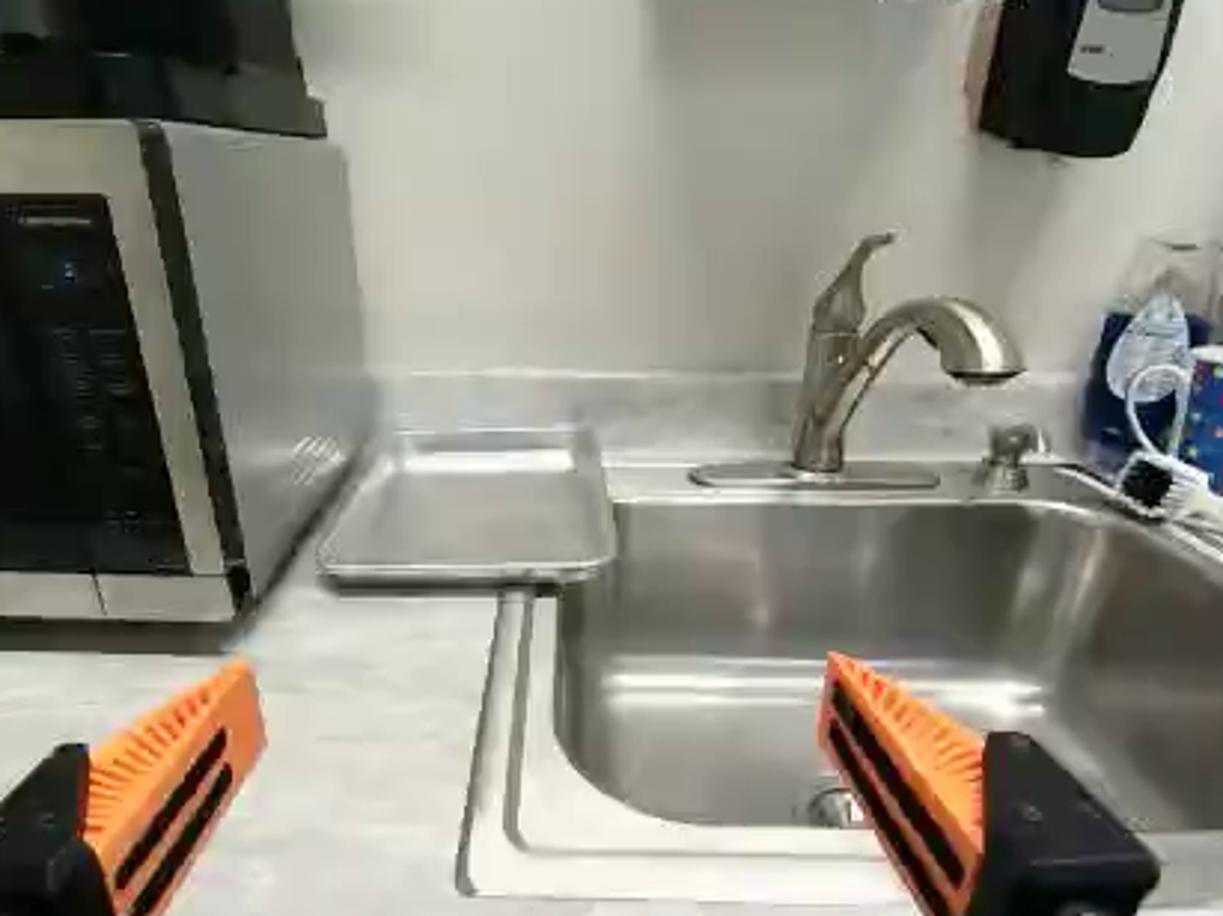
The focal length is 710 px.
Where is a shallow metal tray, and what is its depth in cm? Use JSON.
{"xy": [471, 513], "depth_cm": 66.2}
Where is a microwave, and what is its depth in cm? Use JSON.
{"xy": [4, 349], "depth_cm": 39.1}
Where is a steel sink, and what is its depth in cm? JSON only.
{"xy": [891, 649], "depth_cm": 75.0}
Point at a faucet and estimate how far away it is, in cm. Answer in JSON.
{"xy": [867, 367], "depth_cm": 64.2}
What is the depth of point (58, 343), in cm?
38.9
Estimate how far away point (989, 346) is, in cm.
49.5
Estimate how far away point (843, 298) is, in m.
0.674
